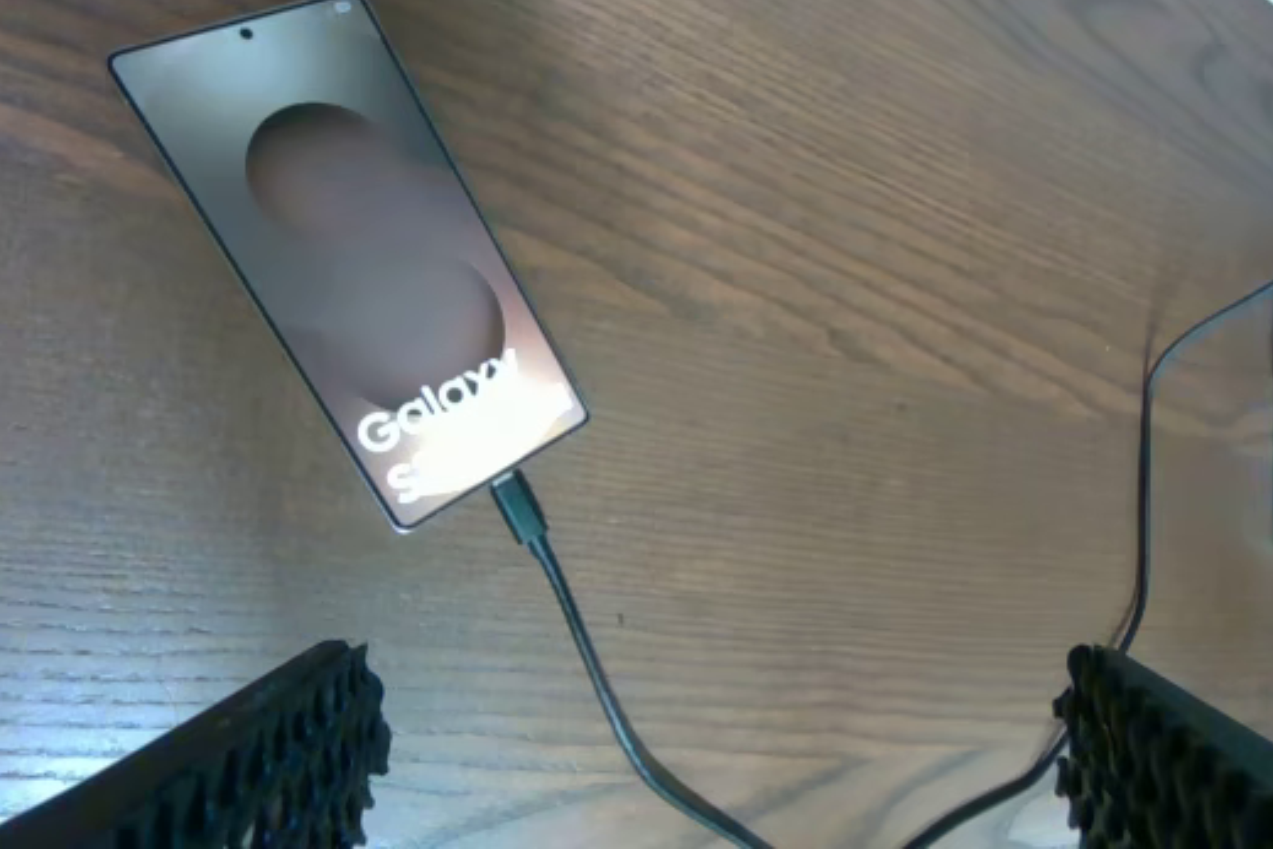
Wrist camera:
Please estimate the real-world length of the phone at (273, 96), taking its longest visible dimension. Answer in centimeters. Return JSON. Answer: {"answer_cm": 16.1}
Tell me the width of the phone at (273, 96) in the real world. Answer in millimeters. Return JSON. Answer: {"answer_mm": 75}
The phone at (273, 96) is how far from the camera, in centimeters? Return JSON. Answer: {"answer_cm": 24.4}
